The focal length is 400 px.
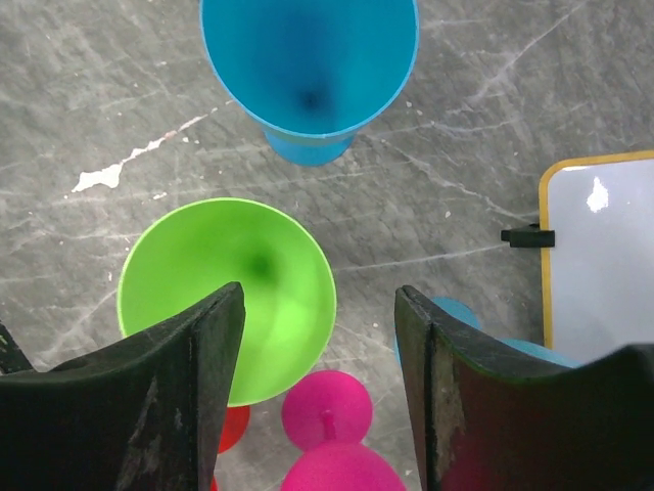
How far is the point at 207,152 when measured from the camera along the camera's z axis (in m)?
0.309

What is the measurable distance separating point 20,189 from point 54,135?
0.159 feet

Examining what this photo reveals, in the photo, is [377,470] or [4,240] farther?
[4,240]

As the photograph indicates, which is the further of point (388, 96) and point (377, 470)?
point (377, 470)

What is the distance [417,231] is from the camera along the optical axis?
327 mm

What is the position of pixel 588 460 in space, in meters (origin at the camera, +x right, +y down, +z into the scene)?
(0.030, 0.025, 0.046)

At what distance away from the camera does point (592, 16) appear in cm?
32.4

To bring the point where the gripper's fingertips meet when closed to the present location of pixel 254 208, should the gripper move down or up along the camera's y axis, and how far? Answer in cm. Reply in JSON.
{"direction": "up", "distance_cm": 3.1}

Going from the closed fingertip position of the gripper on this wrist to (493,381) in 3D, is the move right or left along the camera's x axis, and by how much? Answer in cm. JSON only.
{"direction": "right", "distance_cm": 2.8}

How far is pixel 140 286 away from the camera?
163 mm

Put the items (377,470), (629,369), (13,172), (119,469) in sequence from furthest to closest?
(13,172), (377,470), (119,469), (629,369)

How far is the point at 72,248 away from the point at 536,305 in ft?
1.245

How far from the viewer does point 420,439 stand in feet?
0.358

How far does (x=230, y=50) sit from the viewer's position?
0.572 ft

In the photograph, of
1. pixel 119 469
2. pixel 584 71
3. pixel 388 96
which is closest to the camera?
pixel 119 469

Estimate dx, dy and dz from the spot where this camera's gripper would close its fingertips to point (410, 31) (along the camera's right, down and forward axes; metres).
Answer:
(0.033, -0.100, 0.007)

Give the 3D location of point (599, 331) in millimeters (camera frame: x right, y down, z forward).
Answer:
(198, 67, 297)

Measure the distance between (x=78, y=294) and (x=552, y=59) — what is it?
1.385 feet

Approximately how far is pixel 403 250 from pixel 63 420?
0.291m

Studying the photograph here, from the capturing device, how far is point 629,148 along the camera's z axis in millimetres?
335

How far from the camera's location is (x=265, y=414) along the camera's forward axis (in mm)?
329

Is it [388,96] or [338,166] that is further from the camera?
[338,166]

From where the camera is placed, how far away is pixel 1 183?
299 millimetres

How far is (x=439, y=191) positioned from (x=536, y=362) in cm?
26.4

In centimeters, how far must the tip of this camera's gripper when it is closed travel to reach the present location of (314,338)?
3.6

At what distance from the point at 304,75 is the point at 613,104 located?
0.869ft

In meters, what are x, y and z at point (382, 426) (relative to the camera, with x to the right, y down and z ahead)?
(0.041, 0.155, 0.338)
